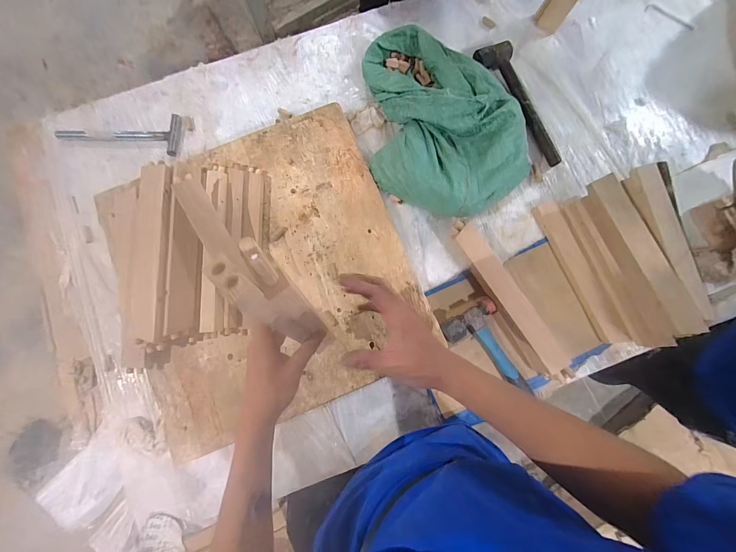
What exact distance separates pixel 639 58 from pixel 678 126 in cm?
20.7

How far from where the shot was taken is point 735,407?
59.1 cm

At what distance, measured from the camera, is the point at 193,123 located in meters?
0.736

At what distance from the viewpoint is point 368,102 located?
2.464ft

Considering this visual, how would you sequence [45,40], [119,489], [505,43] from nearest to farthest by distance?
[119,489]
[505,43]
[45,40]

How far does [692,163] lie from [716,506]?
847 mm

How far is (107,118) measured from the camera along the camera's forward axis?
0.736 meters

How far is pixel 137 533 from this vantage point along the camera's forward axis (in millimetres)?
631

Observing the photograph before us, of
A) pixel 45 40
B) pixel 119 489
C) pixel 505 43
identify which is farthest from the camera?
pixel 45 40

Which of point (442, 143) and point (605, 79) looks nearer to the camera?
point (442, 143)

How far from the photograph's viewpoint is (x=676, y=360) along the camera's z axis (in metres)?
0.676

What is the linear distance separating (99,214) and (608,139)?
1.173 m

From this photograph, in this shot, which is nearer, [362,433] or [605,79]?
[362,433]

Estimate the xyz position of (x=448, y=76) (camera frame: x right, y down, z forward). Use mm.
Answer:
(169, -417, 651)

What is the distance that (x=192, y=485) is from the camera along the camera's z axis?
630 millimetres

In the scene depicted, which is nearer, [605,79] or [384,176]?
[384,176]

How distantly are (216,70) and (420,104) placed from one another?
0.521m

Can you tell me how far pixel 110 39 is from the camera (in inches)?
63.16

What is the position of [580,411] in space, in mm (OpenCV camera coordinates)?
(988, 627, 1448)

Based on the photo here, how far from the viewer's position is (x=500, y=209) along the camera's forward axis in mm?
722

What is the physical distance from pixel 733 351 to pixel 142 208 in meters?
1.156

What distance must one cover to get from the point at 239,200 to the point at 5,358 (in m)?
1.797

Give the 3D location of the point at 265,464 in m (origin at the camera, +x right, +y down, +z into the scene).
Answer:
(-0.122, 0.224, 0.371)
